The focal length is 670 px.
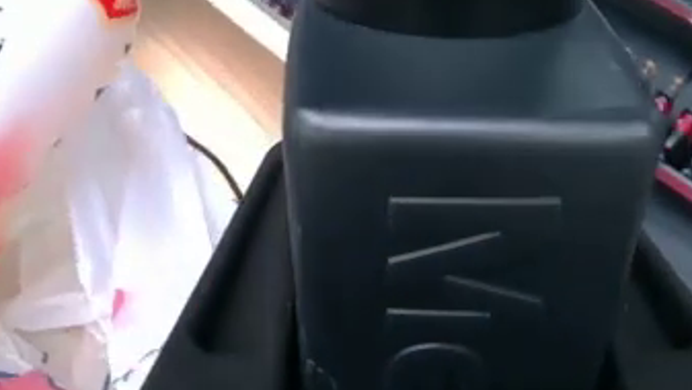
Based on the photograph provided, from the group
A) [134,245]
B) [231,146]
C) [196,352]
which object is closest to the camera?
[196,352]

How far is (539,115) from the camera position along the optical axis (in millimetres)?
60

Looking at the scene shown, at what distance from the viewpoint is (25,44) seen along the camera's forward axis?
244 mm

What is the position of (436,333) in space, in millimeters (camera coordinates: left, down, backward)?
(-10, 15, -72)

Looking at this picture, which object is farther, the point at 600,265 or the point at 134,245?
the point at 134,245

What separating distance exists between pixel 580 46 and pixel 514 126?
0.015 metres

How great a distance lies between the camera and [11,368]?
0.274 m

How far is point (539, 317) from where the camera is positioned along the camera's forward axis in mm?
71

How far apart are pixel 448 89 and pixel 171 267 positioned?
0.810 feet

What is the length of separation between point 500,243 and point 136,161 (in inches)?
11.79

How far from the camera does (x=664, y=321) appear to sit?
0.086 meters

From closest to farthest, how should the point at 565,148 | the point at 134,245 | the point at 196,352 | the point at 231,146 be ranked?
1. the point at 565,148
2. the point at 196,352
3. the point at 134,245
4. the point at 231,146

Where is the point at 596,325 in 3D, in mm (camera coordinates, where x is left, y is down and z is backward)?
(-27, 14, -72)

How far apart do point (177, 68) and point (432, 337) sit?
2.138 feet

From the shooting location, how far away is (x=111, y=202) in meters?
0.334

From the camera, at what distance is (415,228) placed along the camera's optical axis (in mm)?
65

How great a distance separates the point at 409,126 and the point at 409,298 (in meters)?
0.019

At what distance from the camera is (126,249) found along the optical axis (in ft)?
1.062

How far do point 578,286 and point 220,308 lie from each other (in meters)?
0.044

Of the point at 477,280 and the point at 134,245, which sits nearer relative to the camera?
the point at 477,280

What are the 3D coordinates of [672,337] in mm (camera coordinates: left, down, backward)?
(-42, 18, -84)

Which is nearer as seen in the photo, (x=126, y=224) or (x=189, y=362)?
(x=189, y=362)

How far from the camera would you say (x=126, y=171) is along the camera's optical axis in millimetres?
339
